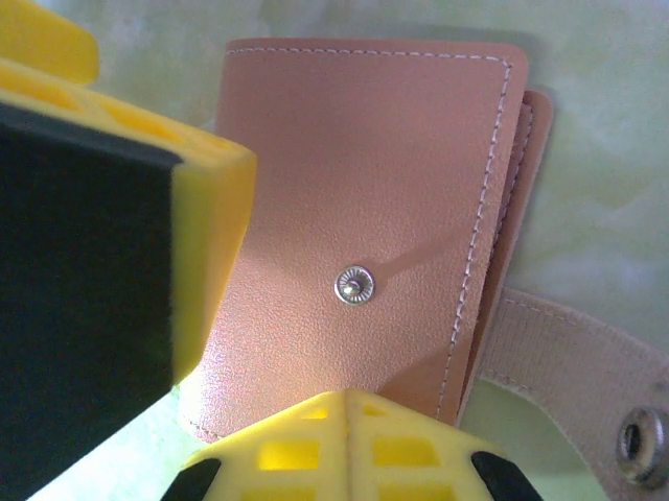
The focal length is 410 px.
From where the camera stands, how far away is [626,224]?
0.080 m

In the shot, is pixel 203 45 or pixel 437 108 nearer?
pixel 437 108

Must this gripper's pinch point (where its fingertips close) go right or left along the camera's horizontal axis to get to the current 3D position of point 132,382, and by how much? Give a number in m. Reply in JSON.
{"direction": "left", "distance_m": 0.028}

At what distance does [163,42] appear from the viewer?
0.131m

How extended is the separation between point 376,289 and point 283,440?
3.5 centimetres

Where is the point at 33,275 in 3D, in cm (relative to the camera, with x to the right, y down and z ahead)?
(-2.8, 0.2, 3.7)

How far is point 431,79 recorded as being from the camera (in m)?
0.082

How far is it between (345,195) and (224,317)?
0.044 m

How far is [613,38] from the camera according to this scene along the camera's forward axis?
0.260ft

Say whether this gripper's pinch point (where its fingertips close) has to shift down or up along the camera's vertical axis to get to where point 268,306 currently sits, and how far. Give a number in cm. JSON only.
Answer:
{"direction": "up", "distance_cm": 2.3}

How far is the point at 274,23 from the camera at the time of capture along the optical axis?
0.369 feet

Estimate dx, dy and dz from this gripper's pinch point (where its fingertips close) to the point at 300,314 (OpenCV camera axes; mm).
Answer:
(-10, -22, 2)

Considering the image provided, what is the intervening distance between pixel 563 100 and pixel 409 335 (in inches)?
2.31

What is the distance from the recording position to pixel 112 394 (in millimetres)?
51

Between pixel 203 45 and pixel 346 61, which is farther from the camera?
pixel 203 45

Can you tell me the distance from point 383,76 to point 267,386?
7.7cm

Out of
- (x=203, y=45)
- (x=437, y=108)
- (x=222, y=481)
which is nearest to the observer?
(x=222, y=481)

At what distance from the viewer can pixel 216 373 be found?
10.5 cm

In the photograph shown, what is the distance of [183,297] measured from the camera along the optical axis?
51 mm

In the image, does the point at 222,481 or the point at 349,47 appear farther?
the point at 349,47

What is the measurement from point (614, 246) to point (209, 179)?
0.079 meters

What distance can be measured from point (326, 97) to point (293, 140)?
0.039 feet

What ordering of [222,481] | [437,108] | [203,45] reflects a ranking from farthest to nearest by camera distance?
[203,45]
[437,108]
[222,481]

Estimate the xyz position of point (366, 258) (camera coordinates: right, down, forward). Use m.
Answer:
(0.006, 0.002, 0.088)

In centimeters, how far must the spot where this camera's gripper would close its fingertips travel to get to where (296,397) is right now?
1.3

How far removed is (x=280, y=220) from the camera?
9.4 cm

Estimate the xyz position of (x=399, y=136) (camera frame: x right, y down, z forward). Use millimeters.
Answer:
(13, -24, 84)
